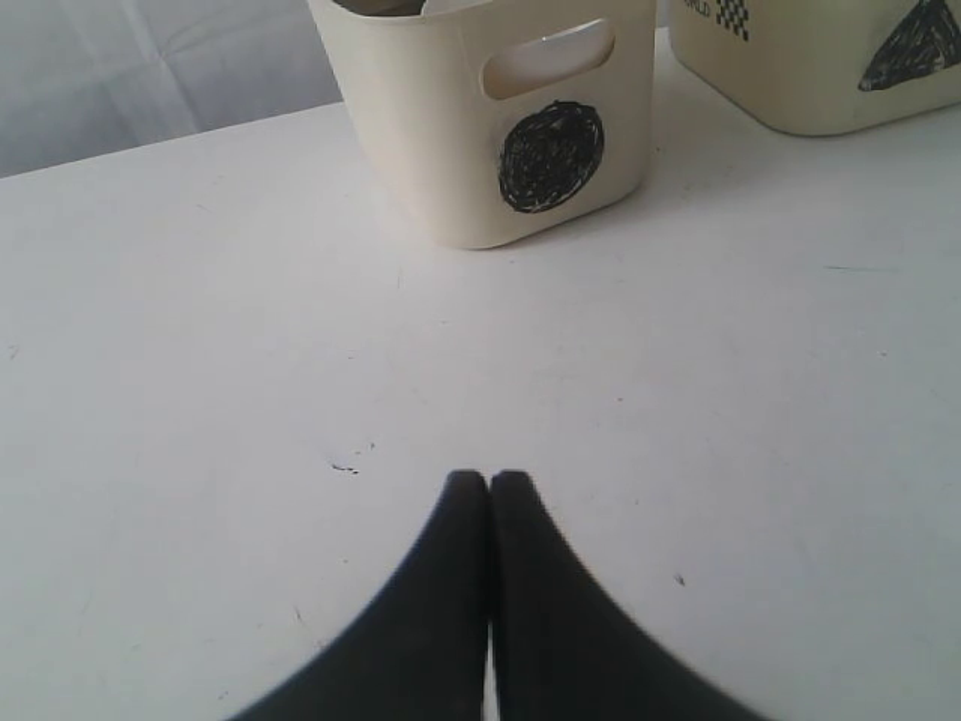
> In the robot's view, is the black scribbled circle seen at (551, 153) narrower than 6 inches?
Yes.
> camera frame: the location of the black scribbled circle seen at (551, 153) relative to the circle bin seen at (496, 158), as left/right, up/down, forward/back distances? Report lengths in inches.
Right by 1.3 inches; up by 0.2 inches; forward by 0.5 inches.
